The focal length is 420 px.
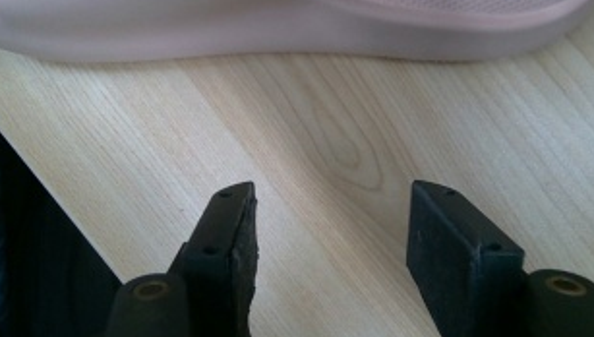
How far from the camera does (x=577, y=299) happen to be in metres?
0.06

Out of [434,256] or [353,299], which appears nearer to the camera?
[434,256]

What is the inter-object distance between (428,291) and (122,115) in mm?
148

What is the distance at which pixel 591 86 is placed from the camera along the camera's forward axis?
17.2cm

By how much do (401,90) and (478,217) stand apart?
103 millimetres

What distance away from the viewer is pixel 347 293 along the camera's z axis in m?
0.18

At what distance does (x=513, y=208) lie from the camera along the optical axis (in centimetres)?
17.7

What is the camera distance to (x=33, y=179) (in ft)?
0.87

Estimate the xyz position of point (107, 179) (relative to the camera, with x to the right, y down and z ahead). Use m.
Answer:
(-0.084, 0.005, 0.186)

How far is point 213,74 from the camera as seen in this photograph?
18.0 centimetres

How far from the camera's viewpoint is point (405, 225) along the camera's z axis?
0.18 m

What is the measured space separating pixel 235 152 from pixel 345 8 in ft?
0.24

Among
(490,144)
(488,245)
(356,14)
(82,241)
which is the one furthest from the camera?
(82,241)

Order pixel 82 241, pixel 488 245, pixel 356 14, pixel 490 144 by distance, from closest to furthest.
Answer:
pixel 488 245 < pixel 356 14 < pixel 490 144 < pixel 82 241

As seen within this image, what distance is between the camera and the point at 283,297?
0.19 metres

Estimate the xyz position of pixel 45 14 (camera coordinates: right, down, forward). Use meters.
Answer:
(-0.082, -0.050, 0.138)

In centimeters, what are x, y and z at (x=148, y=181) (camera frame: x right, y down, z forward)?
(-6.5, 0.6, 18.5)

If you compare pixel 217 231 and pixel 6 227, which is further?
pixel 6 227

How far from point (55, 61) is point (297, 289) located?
145mm

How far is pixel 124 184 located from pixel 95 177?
1.4 centimetres

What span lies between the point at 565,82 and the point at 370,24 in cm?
8.8

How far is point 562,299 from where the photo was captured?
2.49 inches

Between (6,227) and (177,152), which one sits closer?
(177,152)
